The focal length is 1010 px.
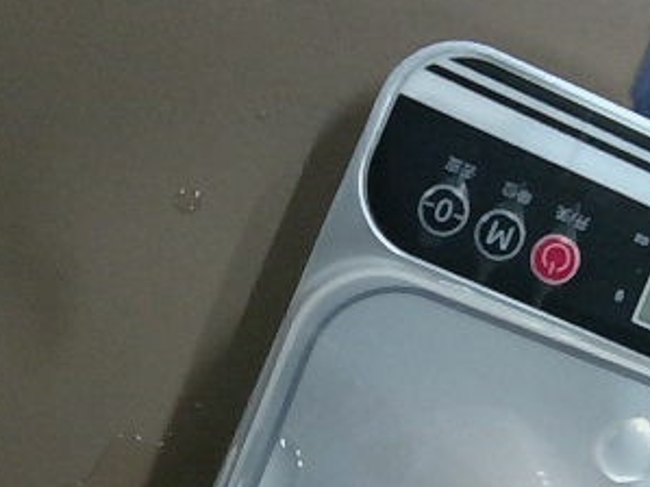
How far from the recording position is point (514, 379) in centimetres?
22.2

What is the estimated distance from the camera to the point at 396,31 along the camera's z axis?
0.25 metres

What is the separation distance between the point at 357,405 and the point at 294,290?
4.1cm

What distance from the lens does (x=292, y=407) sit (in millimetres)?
219

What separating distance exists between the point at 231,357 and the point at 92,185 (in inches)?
2.08

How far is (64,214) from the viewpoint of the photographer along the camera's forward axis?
246mm

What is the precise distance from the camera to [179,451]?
25.0 cm

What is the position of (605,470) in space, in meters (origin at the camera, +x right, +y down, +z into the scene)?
(0.063, 0.051, 0.224)

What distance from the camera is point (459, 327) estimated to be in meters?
0.22

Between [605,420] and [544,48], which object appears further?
[544,48]

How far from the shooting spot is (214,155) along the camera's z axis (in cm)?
24.8

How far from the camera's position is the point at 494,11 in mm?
251

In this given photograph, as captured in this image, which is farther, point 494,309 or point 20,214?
point 20,214

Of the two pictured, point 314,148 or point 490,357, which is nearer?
point 490,357

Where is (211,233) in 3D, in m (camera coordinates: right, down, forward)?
(-0.027, -0.002, 0.249)

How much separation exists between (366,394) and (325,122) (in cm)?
7.0

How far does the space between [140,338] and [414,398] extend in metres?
0.07

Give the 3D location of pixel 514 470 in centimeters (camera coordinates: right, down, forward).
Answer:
(4.2, 5.1, 22.3)

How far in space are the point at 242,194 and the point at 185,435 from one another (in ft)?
0.20

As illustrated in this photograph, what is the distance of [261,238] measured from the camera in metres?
0.25

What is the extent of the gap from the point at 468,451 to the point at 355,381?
0.098ft
